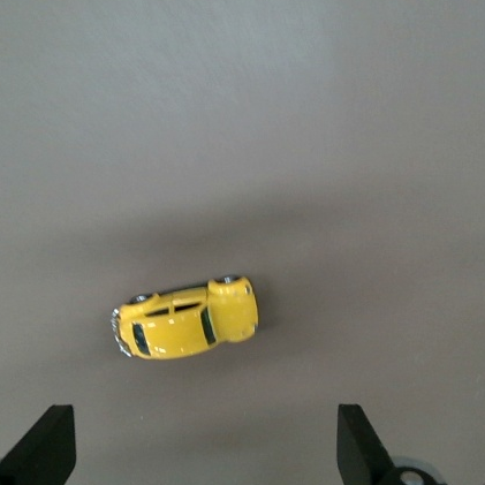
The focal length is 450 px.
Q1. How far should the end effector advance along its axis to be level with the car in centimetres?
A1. Ignoring sideways offset, the car is ahead of the fingertips along the gripper's axis by 15.3 centimetres.

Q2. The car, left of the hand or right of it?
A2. Measured against the claw, the car lies left.

